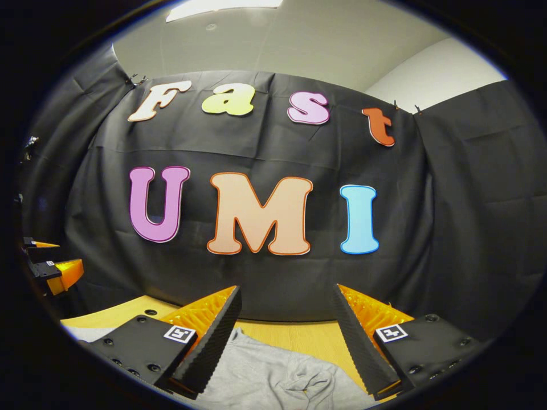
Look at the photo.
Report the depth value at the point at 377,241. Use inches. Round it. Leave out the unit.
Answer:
25
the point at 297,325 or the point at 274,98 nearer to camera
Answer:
point at 297,325
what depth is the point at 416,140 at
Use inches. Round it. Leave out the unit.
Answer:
32
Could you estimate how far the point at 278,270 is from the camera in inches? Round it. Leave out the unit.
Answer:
24
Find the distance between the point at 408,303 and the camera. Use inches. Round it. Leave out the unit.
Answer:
22
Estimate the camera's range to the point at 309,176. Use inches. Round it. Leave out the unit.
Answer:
27
